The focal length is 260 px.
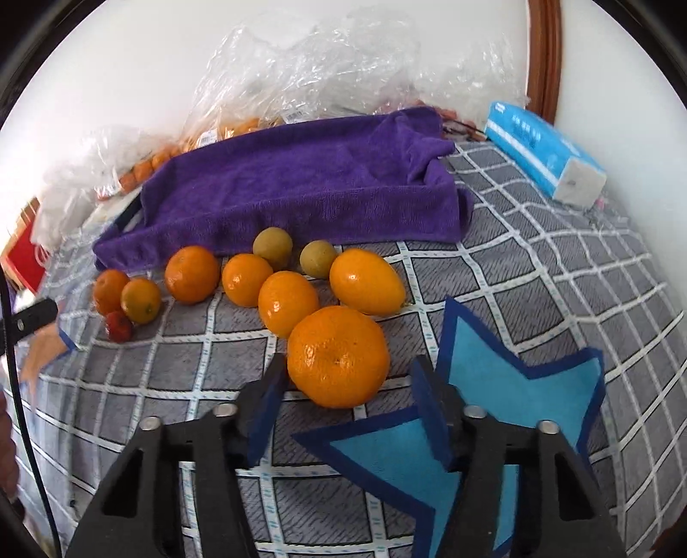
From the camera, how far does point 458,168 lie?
0.243m

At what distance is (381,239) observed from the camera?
0.173m

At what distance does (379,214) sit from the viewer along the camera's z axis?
0.539 ft

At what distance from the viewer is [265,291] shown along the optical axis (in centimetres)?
13.1

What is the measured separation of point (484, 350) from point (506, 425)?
0.059 metres

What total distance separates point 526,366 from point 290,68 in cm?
46.5

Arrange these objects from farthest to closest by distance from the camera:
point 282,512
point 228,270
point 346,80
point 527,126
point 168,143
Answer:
point 168,143
point 346,80
point 527,126
point 228,270
point 282,512

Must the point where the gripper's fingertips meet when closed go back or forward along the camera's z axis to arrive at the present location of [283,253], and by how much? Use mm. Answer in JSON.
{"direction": "forward", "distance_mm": 33}

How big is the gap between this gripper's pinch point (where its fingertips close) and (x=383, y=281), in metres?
0.045

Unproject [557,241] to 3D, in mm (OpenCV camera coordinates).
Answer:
(163, -40, 156)

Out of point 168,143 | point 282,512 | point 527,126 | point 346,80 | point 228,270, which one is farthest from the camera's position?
point 168,143

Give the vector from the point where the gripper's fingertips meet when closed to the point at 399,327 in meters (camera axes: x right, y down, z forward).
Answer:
(0.026, -0.018, 0.008)

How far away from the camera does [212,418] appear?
0.066 metres

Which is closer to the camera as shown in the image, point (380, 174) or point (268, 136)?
point (380, 174)

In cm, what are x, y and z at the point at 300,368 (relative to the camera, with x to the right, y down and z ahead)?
(-1.8, 2.9, 9.8)

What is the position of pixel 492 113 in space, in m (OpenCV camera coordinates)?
(0.187, -0.233, 0.247)

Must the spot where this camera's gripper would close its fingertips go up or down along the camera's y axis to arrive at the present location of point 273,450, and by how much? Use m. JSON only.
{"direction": "down", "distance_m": 0.032}

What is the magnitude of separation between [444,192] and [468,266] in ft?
0.166

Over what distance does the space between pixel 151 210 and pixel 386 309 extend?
0.291 metres

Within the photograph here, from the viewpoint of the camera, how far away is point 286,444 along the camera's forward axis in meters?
0.098

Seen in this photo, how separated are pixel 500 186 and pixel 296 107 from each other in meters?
0.290

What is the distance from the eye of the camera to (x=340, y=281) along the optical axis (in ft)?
0.442

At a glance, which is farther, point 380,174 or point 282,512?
point 380,174

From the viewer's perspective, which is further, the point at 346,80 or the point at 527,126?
the point at 346,80

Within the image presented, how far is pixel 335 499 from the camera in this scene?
0.265 feet

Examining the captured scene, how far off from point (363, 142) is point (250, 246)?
201 millimetres

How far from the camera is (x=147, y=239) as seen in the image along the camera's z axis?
0.544 feet
